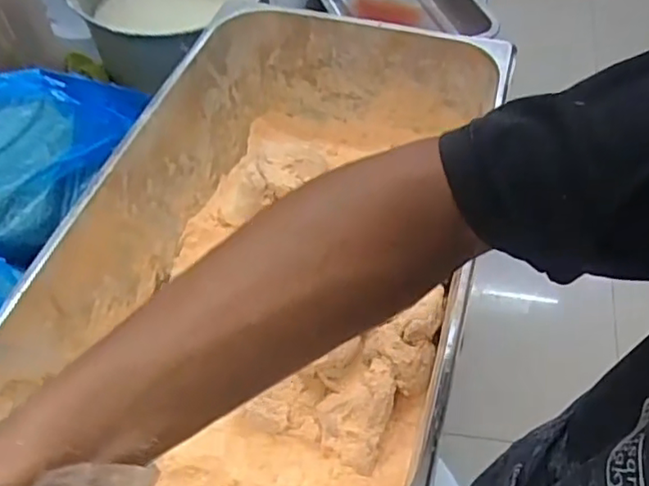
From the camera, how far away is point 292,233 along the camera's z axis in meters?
0.261

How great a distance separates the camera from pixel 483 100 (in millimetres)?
660

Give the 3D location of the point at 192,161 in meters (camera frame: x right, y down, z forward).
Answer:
(-0.128, -0.081, 0.662)

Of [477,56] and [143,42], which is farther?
[143,42]

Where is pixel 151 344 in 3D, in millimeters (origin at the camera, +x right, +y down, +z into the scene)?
(-59, 36, 232)

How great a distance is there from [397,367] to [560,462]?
0.152 m

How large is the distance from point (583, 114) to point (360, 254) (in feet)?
0.366

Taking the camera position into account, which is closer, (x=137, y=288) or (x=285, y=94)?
(x=137, y=288)

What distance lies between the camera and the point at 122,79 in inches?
32.18

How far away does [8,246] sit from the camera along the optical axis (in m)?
0.587

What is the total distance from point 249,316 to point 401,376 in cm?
29.2

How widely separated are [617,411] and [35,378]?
414 millimetres

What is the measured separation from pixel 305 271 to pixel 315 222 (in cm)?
2.2

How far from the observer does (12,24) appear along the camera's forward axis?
0.741 m

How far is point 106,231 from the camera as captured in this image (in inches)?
22.42

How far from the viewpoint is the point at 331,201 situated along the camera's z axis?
27.1 cm

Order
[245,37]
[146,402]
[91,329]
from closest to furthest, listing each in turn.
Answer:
[146,402], [91,329], [245,37]

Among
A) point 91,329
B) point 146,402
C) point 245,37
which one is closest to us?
point 146,402

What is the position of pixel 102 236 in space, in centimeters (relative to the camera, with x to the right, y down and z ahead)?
(-18.1, -0.5, 56.6)

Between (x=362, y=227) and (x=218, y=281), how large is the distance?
6.3 centimetres

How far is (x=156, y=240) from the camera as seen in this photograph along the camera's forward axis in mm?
632

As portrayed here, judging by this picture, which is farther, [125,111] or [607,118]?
[125,111]

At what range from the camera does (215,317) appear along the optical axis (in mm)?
242
